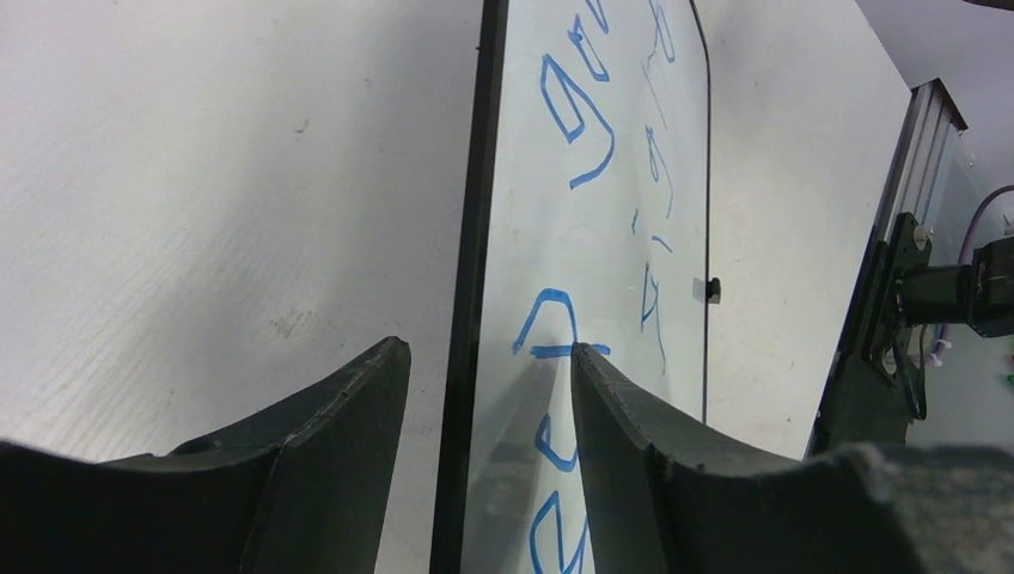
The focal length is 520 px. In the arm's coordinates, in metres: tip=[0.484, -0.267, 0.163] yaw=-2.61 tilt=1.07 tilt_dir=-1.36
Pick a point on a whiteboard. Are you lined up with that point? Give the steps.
Whiteboard: pixel (597, 238)
Going straight down, the gripper lands at: (486, 352)
Gap right in the picture ≈ 0.045 m
Gap up in the picture ≈ 0.039 m
Picture right, in the arm's axes = (cos(yaw), sin(yaw)) = (cos(-2.61), sin(-2.61)) = (-0.862, -0.507)
Picture up, in the arm's axes = (-sin(yaw), cos(yaw)) = (0.507, -0.862)
Move = gap right × picture right + gap up × picture up = 0.045 × (-0.862, -0.507) + 0.039 × (0.507, -0.862) = (-0.019, -0.056) m
Goal = tip + move = (0.484, -0.267) + (-0.019, -0.056) = (0.465, -0.323) m
Distance to move = √((-0.019)² + (-0.056)²) = 0.059 m
Lined up (within 0.02 m)? 0.059 ≥ 0.02, so no
